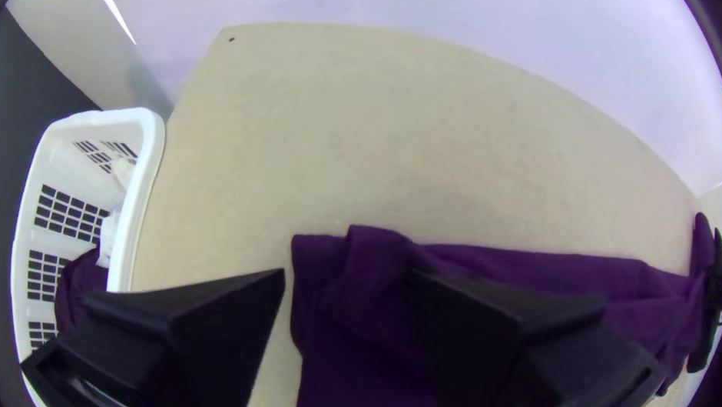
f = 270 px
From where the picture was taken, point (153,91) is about 513 millimetres away.
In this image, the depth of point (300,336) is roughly 139 millimetres.
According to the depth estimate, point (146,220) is 162 millimetres from the camera.
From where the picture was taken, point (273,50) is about 212 millimetres away.
